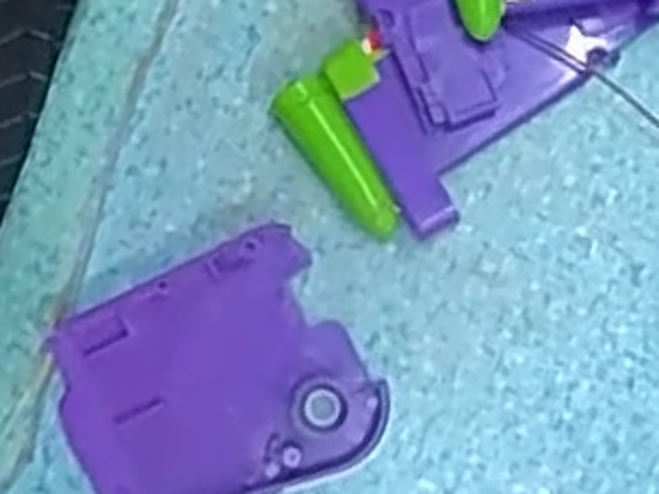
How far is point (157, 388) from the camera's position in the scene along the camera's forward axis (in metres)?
0.283

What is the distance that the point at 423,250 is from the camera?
0.946 ft

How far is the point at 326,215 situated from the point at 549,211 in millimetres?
49

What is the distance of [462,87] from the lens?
0.916 feet

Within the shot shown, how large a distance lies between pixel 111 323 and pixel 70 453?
28mm

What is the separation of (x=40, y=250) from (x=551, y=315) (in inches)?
4.40

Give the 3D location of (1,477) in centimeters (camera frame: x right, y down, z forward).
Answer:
(-6.9, 4.8, 28.7)

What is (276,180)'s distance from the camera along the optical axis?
29.2cm

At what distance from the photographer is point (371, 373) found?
0.933 ft

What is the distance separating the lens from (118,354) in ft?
0.932

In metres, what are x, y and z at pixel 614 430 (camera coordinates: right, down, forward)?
(0.061, 0.039, 0.281)

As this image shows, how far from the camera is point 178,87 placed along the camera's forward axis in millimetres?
295

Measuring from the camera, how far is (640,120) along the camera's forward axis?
28.8cm

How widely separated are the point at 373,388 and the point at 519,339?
3.3cm

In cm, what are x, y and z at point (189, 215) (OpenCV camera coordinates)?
(-3.0, -0.7, 29.2)

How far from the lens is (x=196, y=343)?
0.284 metres

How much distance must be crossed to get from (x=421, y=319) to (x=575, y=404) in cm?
3.7

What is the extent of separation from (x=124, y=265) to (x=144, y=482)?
46mm
